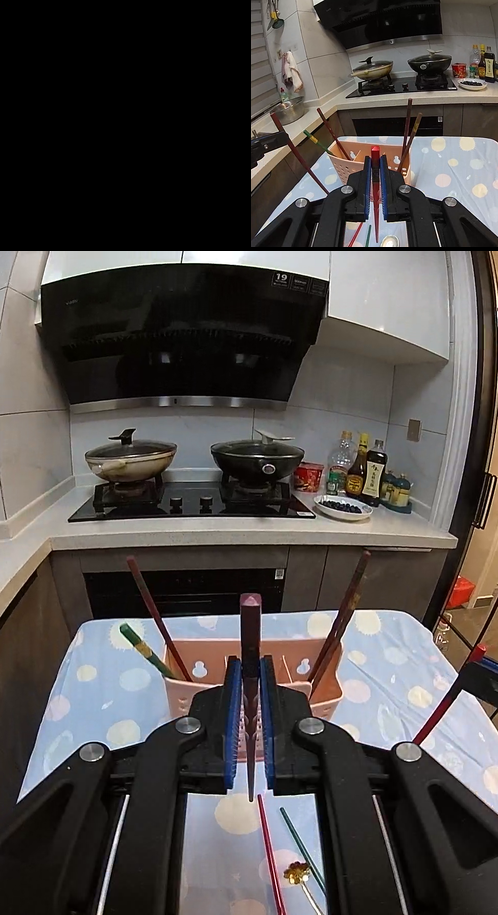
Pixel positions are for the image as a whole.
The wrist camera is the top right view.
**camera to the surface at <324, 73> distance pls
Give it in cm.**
106.1 cm

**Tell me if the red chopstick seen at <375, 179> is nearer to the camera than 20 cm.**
yes

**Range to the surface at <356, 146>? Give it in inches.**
14.2 in

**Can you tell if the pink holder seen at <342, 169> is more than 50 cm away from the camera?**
no

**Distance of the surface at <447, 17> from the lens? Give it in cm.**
90.7 cm

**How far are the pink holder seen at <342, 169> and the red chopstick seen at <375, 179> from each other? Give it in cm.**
24.0 cm

